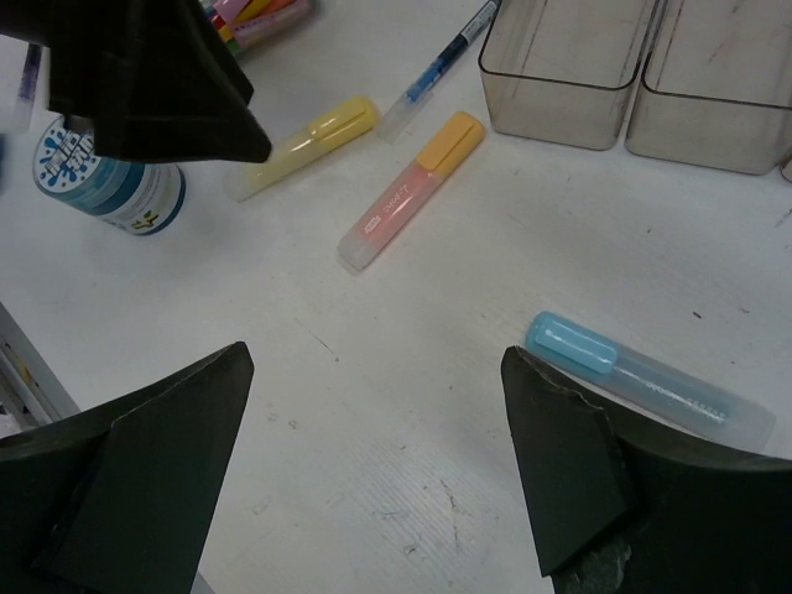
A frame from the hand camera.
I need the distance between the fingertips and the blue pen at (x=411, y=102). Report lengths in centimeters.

23.3 centimetres

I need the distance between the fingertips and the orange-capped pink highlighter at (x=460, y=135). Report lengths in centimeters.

19.3 centimetres

